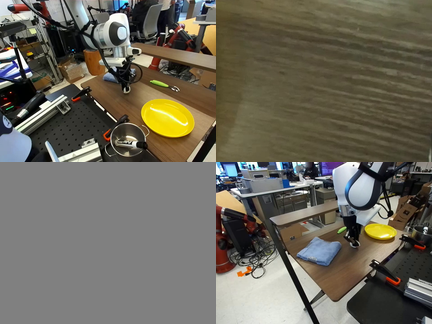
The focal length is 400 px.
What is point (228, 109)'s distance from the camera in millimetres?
221

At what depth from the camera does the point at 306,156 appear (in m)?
0.207

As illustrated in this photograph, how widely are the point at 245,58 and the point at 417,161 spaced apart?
100 mm

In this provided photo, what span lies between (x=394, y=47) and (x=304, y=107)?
0.179 feet

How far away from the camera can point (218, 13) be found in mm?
217

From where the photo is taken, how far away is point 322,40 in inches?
7.79

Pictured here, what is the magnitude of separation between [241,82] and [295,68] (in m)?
0.030

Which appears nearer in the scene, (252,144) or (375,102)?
(375,102)

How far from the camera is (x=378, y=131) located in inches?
7.55

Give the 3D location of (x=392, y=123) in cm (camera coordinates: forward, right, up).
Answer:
(18.9, 3.2, -2.0)

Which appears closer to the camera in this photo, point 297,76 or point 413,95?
point 413,95

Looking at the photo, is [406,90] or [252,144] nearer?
[406,90]

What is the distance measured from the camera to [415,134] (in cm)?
18.5

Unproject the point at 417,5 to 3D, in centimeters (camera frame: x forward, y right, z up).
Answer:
(17.9, 4.2, 3.4)

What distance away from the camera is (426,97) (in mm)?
181

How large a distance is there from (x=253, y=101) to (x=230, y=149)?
3.0cm

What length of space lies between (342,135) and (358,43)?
4.6 centimetres

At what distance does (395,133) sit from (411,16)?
2.20 inches

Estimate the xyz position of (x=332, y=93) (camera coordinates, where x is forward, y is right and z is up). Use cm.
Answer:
(19.9, 0.4, -0.6)

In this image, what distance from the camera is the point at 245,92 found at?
0.709 ft

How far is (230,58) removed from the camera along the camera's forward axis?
0.217m
